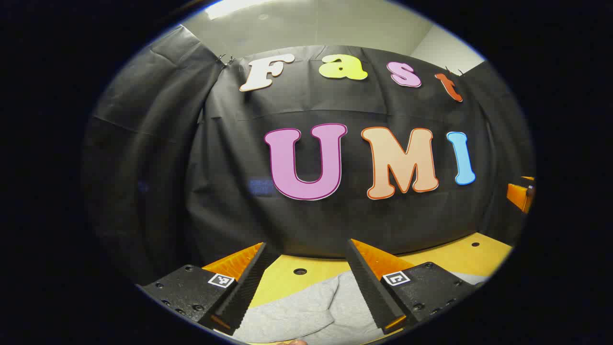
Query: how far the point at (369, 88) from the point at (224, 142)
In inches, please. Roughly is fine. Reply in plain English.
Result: roughly 30 in
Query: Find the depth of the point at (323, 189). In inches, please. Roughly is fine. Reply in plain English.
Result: Roughly 22 in.
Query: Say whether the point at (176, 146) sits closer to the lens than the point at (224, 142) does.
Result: yes
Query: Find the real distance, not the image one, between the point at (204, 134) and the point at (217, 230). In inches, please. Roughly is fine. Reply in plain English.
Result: Approximately 21 in.
